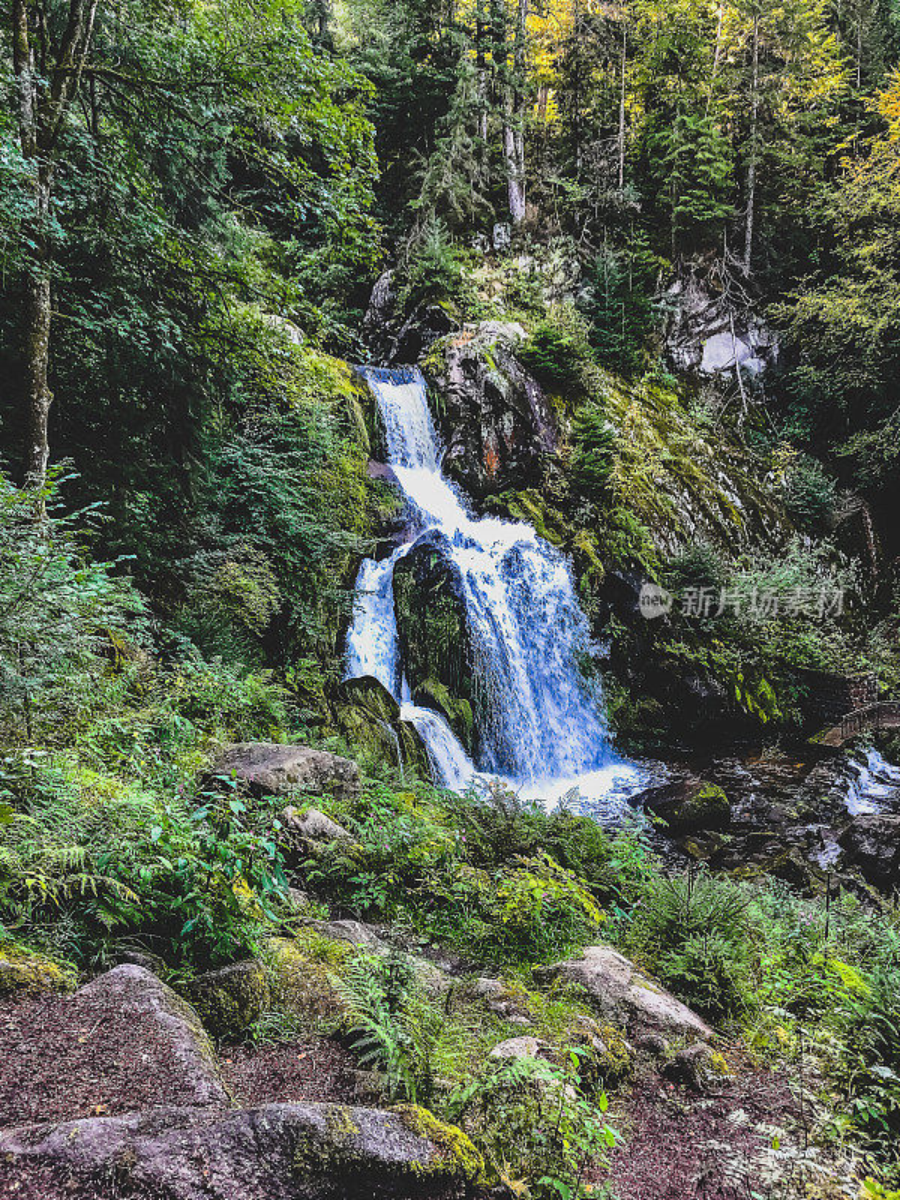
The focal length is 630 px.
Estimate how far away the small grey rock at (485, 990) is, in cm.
378.8
